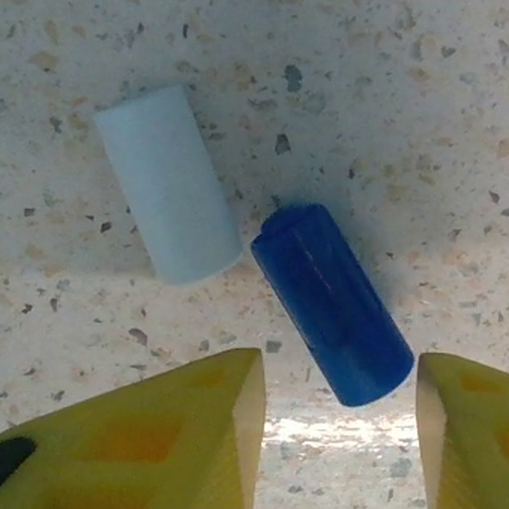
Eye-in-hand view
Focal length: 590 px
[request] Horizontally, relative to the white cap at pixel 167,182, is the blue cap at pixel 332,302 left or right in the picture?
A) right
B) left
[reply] A
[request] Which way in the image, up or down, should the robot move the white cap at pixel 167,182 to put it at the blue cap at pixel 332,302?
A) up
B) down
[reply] B
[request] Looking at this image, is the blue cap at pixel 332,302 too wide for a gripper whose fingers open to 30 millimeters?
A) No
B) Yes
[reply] A
